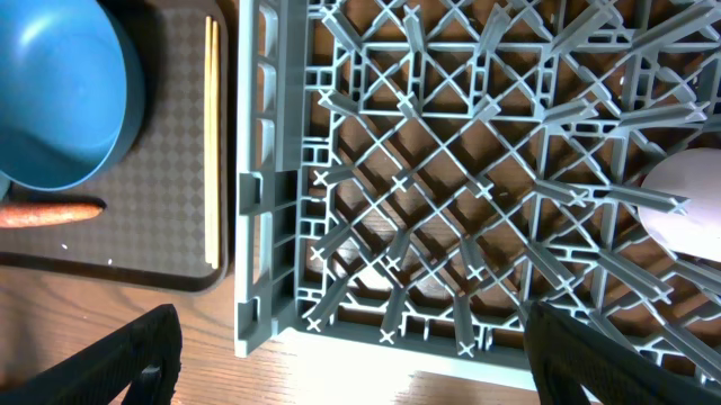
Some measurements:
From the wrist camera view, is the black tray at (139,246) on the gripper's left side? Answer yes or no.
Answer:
Yes.
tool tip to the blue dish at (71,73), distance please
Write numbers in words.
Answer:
Forty-five centimetres.
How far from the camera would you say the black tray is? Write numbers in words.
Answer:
Forty centimetres.
